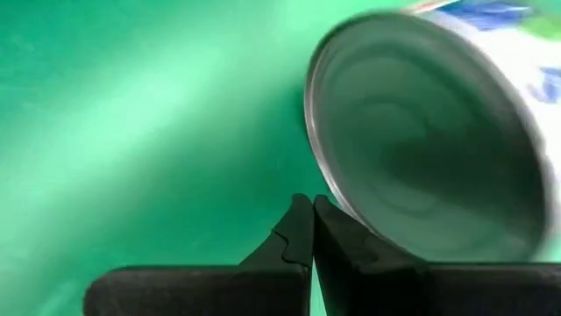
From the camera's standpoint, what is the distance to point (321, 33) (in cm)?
13.4

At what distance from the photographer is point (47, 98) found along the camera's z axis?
9.6 cm

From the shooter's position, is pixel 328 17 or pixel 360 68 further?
pixel 328 17

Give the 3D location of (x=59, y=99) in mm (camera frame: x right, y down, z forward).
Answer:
(-78, -21, 97)

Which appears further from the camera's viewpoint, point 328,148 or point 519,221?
point 328,148

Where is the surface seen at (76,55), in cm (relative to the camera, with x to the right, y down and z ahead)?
(-7.3, -3.7, 9.9)

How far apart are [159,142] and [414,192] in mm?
100

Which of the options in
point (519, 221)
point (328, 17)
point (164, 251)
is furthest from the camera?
point (328, 17)

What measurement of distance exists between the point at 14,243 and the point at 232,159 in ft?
0.256

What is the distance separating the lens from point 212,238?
0.117 metres

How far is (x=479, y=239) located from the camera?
97 millimetres

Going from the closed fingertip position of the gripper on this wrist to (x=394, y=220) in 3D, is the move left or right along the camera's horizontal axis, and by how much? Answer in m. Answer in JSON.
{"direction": "right", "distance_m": 0.034}

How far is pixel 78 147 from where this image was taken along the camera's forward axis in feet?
0.325

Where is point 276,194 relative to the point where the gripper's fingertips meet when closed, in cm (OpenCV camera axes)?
(-1.3, -0.4, 1.8)

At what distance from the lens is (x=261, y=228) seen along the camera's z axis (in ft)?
0.411

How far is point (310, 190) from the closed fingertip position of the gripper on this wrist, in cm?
2.5

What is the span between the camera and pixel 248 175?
123mm

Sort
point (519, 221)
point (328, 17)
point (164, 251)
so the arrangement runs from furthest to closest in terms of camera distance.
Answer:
point (328, 17) > point (164, 251) > point (519, 221)

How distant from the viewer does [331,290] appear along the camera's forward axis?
76 millimetres

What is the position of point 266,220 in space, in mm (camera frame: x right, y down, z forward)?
(-8, 27, 126)

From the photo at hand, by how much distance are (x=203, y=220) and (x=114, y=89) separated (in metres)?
0.060

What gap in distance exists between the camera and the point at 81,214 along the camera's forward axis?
0.100 m

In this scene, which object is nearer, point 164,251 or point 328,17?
point 164,251

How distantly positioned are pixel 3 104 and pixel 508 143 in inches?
6.38

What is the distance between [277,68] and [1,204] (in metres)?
0.110

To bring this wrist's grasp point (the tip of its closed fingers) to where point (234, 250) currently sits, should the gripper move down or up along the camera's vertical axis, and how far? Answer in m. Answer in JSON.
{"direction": "down", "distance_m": 0.019}
